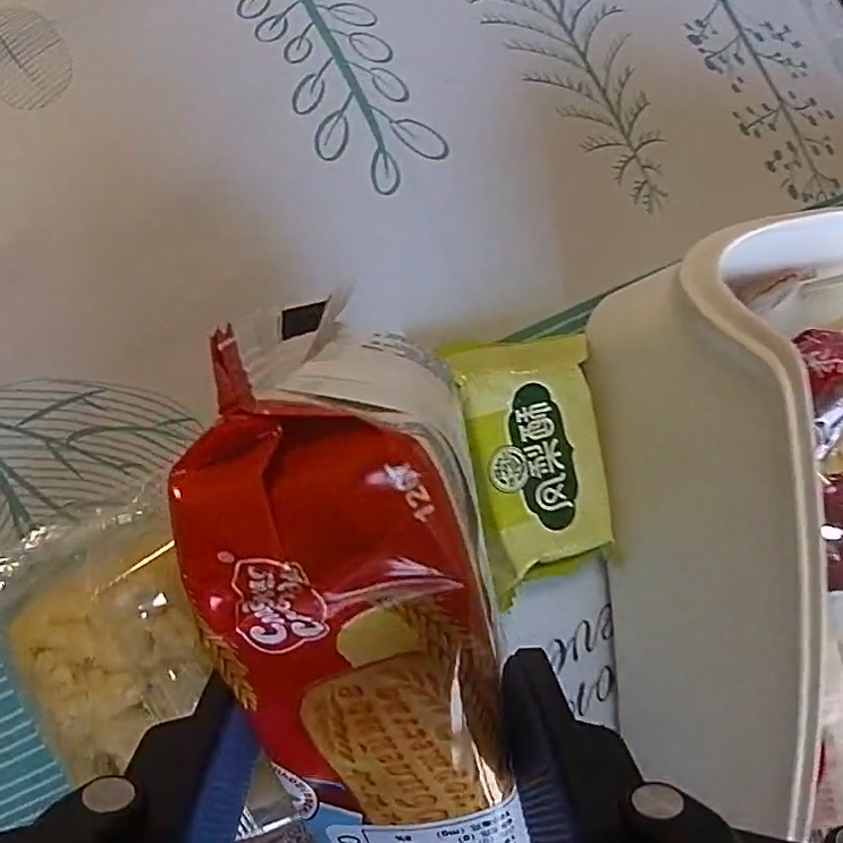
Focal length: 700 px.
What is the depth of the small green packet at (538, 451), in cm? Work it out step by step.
Real size ≈ 5.9 cm
Edges: (513, 343), (563, 560)
Apparent size = √((563 - 513)² + (560 - 343)²) = 223 px
Depth = focal length × real size / apparent size = 700 × 5.9 / 223 = 18.5 cm
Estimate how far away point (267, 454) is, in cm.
9.4
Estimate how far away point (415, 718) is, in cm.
10.1
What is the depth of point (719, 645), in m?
0.152
